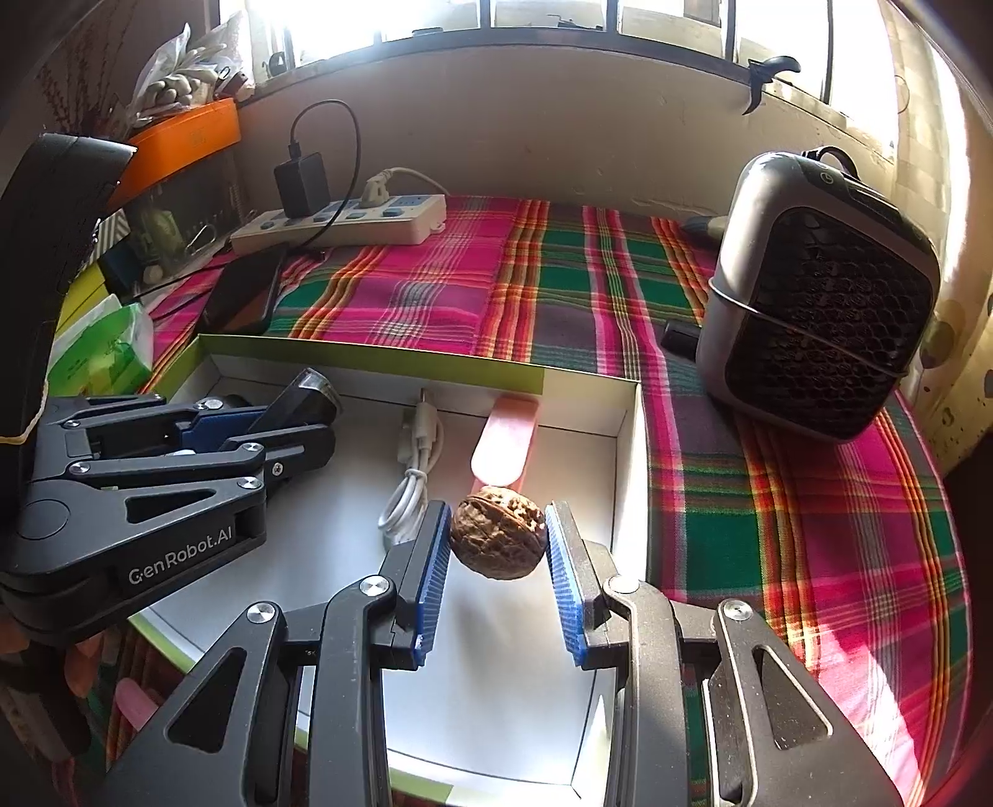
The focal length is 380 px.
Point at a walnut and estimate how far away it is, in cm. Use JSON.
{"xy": [498, 536], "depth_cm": 10.6}
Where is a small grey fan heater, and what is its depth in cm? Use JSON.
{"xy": [794, 351], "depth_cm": 12.8}
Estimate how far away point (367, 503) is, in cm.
14.7
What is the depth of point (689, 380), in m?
0.189
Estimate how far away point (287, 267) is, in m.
0.300
